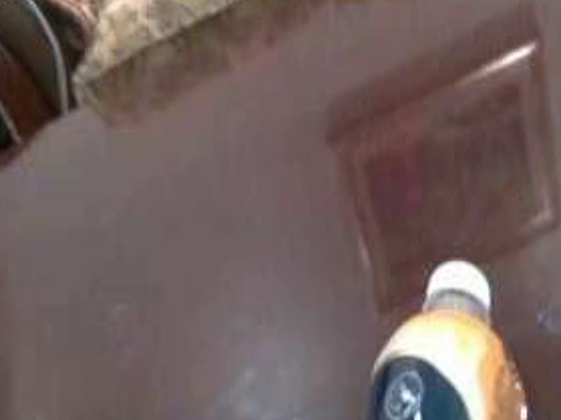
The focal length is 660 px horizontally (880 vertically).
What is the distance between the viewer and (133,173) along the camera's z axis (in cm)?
63.2

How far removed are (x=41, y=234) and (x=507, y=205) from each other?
43.4 cm

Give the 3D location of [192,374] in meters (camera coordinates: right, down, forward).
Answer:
(-0.055, 0.076, 0.395)

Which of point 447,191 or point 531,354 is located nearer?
point 531,354

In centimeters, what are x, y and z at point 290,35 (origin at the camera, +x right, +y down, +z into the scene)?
(0.9, -14.2, 71.6)

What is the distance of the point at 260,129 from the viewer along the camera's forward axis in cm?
59.3

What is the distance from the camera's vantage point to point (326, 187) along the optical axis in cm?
48.2

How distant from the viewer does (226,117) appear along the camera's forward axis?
0.643 metres

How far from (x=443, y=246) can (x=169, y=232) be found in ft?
0.754

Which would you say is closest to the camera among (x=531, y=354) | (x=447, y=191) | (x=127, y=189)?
(x=531, y=354)

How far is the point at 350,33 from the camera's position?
0.655 m

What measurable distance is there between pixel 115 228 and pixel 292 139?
6.53 inches

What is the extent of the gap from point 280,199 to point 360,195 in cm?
6.6

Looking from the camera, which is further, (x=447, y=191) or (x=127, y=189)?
(x=127, y=189)

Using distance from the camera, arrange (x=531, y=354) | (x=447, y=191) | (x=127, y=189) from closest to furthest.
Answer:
(x=531, y=354)
(x=447, y=191)
(x=127, y=189)

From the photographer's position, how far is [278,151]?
55.0 cm

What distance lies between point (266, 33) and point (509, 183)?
403 mm

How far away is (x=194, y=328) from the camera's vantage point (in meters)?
0.425

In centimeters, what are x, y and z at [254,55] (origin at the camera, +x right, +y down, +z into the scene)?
(-3.0, -12.8, 72.6)

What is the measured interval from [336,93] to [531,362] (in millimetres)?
306

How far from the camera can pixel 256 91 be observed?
2.149ft

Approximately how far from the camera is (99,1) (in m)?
1.379

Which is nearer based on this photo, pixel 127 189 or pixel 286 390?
pixel 286 390
